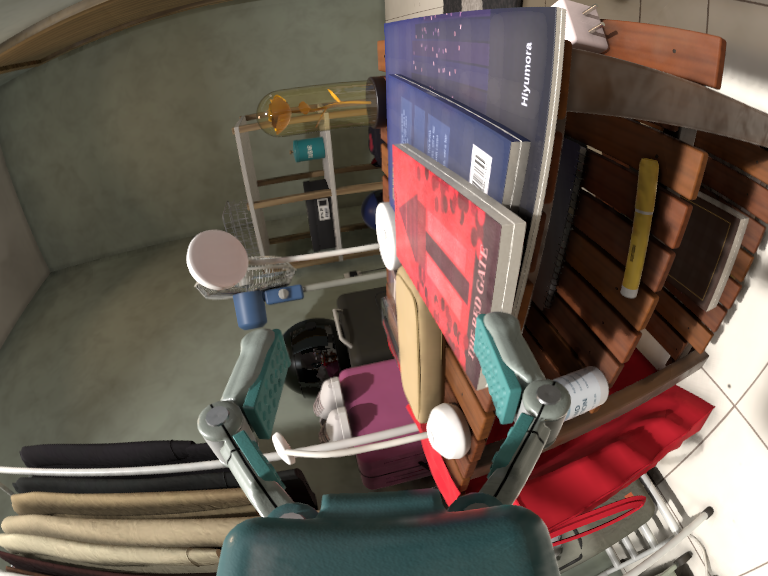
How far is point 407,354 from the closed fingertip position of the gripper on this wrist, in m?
0.271

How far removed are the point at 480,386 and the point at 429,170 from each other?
0.140 meters

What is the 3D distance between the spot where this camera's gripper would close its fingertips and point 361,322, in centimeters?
105.4

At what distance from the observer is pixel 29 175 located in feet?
5.290

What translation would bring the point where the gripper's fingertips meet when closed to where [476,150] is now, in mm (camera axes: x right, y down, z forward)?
(52, -94, 71)

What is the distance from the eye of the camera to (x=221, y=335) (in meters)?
1.502

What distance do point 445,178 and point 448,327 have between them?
10.0 cm

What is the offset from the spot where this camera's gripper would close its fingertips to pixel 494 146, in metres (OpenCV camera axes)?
(0.057, -0.089, 0.052)

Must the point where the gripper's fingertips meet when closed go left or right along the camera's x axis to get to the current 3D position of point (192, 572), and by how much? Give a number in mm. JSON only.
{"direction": "left", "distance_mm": 328}

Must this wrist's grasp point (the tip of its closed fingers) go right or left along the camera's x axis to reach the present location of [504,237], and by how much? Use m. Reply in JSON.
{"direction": "right", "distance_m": 0.056}

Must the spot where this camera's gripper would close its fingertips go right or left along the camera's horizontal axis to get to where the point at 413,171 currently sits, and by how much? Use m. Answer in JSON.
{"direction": "right", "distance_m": 0.023}

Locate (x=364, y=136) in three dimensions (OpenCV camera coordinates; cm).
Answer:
(-12.3, -95.7, 221.0)

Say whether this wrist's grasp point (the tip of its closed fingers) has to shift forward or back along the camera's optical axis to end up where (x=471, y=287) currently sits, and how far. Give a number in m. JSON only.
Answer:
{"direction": "forward", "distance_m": 0.082}

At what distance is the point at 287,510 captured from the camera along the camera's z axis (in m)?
0.064

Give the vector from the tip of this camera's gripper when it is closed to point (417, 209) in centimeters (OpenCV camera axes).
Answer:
(2.6, -7.6, 15.0)

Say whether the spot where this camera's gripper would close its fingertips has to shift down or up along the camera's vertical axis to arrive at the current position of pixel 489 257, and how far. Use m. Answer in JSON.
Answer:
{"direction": "up", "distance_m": 0.033}

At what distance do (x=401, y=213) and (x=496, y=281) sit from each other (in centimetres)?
15.9

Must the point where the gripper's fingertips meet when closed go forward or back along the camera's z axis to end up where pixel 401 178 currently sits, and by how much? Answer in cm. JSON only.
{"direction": "forward", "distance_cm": 17.5}

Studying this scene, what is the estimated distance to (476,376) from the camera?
0.702 ft

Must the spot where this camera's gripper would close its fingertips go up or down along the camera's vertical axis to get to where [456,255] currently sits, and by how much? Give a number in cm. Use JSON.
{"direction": "up", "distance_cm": 3.7}
